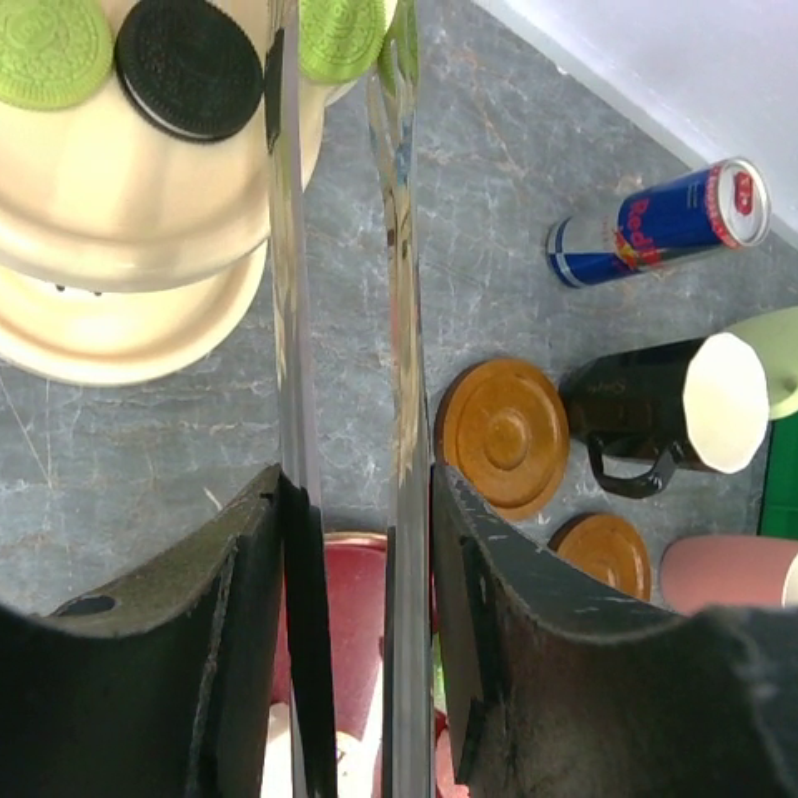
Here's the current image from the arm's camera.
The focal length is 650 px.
Between the little blue can and the green cake, the one that comes first in depth is the green cake.
The green macaron at (25, 47) has a depth from the camera of 0.18 m.
Seen from the camera, the black macaron at (188, 67) lies at a depth of 0.21 m.
The little blue can measures 0.05 m across.
At full length, the little blue can measures close to 0.14 m.
